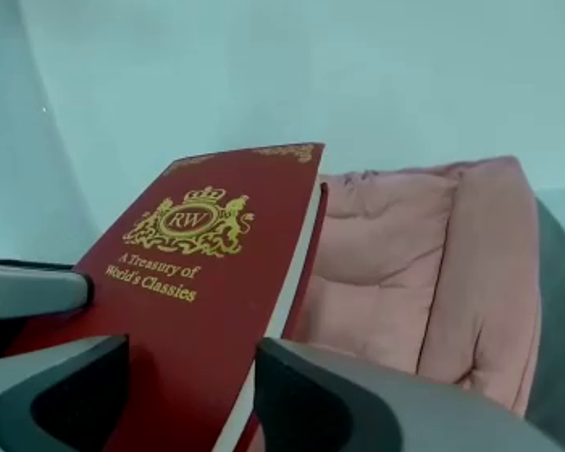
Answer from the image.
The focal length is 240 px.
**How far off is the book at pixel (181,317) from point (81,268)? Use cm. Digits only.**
11.4

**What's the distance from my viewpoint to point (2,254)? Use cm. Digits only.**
63.4

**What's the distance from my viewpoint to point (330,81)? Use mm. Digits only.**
648

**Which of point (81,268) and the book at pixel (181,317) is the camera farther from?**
point (81,268)

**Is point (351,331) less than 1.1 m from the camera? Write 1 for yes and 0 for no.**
1

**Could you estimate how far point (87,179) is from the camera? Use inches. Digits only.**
40.5

